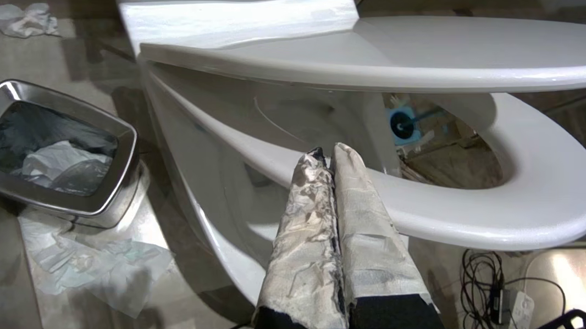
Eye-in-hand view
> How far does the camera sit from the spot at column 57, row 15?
~91.9 cm.
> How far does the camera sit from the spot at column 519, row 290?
~133.6 cm.
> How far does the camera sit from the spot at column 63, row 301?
~75.0 cm.
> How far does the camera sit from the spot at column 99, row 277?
~78.3 cm.
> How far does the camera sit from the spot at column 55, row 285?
~74.9 cm.
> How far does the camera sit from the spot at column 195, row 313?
~85.0 cm.
